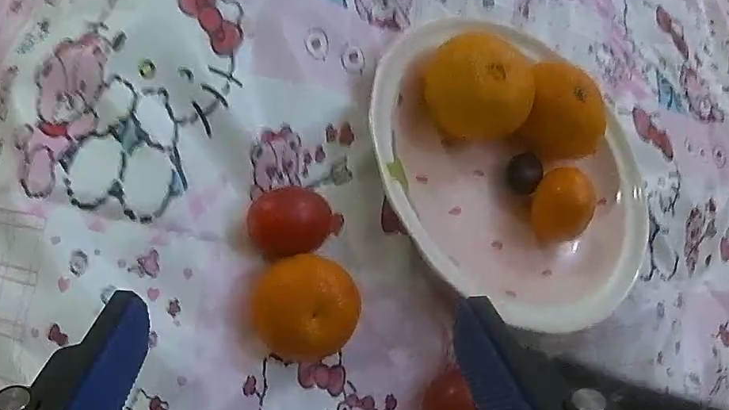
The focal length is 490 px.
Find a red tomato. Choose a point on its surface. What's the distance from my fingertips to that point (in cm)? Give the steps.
Where the fingertips would meet: pixel (297, 301), depth ≈ 13.1 cm
Red tomato: pixel (291, 220), depth ≈ 20.3 cm
Ahead = object depth - fingertip depth = 20.3 - 13.1 = 7.2 cm
Right of the fingertips ≈ -0.3 cm
Down from the fingertips ≈ -1.5 cm
Straight-line distance = √(ahead² + right² + down²) = √(7.2² + (-0.3)² + (-1.5)²) = 7.4 cm
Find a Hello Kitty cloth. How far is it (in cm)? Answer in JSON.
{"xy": [139, 109], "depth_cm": 21.0}
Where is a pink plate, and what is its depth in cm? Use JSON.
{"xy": [574, 276], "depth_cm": 24.6}
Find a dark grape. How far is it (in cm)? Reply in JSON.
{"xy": [524, 173], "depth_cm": 25.8}
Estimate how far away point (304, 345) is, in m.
0.183
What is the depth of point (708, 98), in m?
0.331
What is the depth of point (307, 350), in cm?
18.3
